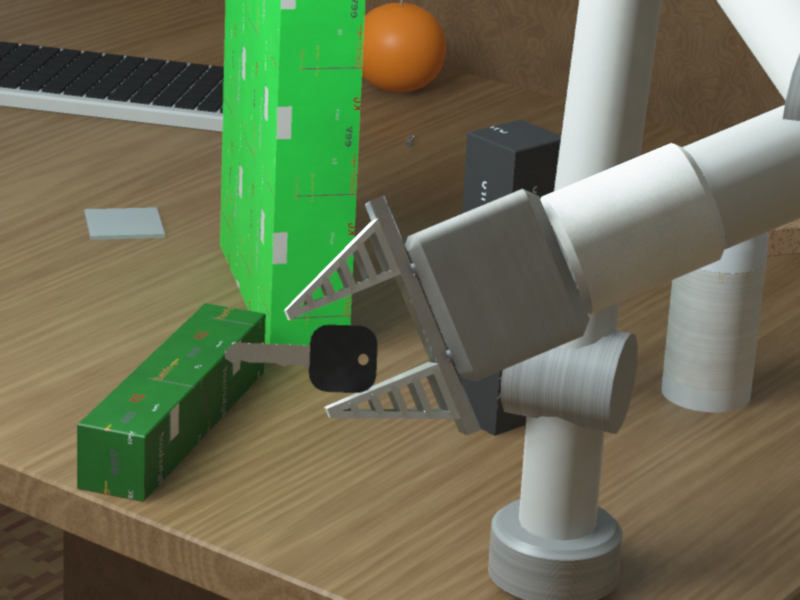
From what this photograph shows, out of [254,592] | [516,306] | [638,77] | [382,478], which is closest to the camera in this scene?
[516,306]

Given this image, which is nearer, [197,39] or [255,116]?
[255,116]

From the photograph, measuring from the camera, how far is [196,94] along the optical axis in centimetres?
204.6

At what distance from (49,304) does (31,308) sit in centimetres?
1.4

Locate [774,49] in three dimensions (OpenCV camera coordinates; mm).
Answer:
(148, -99, 983)

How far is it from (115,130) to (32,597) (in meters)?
0.962

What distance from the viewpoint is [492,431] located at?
152.0 centimetres

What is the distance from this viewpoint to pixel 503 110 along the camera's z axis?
2101mm

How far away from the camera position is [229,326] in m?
1.549

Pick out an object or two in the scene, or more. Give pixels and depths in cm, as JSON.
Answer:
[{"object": "key", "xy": [322, 357], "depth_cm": 91.2}, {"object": "bottle", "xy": [716, 330], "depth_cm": 154.6}]

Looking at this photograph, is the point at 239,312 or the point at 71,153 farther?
the point at 71,153

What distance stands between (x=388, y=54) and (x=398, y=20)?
31 mm

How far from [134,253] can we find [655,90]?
1.850 ft

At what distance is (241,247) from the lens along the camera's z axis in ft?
5.561

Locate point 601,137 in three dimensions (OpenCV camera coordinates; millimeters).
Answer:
(103, -83, 1265)

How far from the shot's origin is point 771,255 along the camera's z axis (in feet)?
5.973

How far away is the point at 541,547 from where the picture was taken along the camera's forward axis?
1319 millimetres

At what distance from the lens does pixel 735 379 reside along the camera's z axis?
156.3 cm
